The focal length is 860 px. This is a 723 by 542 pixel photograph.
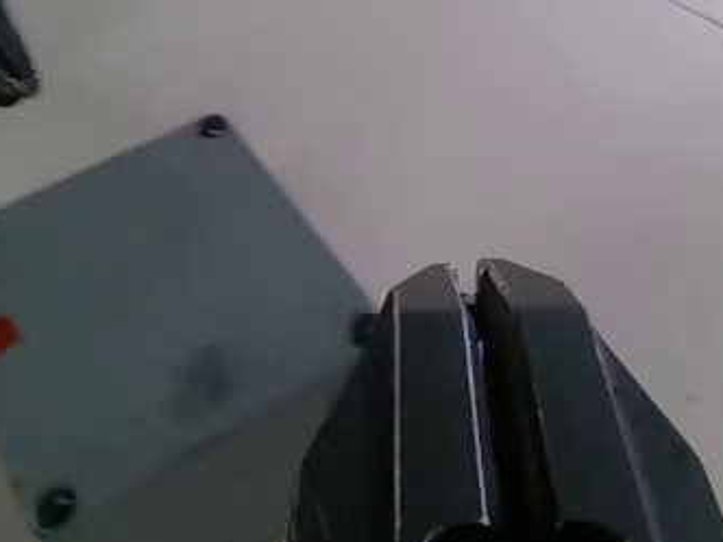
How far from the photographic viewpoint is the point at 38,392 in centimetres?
14.9

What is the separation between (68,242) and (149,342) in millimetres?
29

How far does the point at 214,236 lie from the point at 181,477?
48mm

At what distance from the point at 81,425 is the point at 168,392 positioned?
1.5 cm

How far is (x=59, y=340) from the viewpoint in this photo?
155 millimetres

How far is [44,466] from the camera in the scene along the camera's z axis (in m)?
0.141

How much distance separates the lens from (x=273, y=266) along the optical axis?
16.3cm

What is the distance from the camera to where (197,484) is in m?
0.148

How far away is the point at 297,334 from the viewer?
6.03 inches

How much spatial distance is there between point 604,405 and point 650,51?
227 millimetres

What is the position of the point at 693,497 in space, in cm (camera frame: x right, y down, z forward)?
(2.5, 1.7, 6.4)

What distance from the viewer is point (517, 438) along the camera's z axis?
6.9 cm

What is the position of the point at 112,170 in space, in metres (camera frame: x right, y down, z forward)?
(-0.051, -0.021, 0.176)

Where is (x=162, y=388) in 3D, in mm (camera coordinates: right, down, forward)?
(-34, 20, 148)

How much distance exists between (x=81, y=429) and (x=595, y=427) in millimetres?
102

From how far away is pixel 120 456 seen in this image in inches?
5.57

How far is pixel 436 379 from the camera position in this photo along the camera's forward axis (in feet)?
0.235
